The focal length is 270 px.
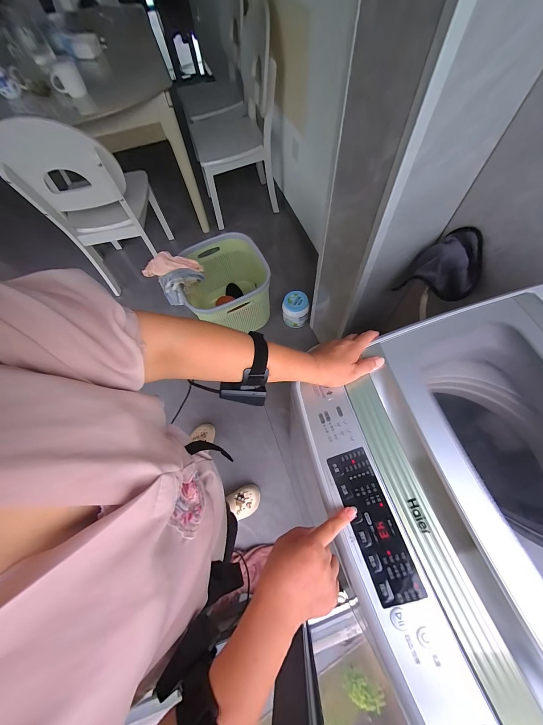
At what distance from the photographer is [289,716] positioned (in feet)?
1.478

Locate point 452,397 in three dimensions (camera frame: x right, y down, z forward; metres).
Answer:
(0.437, 0.086, 0.643)

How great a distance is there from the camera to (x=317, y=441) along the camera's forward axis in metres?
0.402

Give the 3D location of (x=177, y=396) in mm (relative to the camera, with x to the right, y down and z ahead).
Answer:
(-531, 192, 1501)

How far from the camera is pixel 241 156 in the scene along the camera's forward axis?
1400mm

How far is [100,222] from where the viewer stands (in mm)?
1298

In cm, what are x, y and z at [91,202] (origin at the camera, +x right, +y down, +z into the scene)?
(-82.5, -73.3, 122.3)

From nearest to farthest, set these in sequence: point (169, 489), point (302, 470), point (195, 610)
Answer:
point (169, 489) < point (195, 610) < point (302, 470)

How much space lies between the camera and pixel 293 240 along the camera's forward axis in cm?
155.0

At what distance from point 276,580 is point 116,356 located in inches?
11.56

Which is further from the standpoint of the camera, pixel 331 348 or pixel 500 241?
pixel 500 241

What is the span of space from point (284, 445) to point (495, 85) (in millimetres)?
1178

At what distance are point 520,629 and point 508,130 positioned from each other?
79.5cm

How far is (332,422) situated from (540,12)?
63.7 centimetres

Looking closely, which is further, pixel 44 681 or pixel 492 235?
pixel 492 235

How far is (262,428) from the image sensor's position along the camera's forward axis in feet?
4.110

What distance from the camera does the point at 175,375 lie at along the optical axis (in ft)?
1.073

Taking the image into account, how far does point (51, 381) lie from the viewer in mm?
199

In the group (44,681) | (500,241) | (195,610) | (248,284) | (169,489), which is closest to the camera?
(44,681)

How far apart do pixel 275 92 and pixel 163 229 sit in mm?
981

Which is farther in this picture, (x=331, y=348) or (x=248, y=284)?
(x=248, y=284)

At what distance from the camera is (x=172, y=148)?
1.390 m

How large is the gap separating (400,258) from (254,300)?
60.1 cm
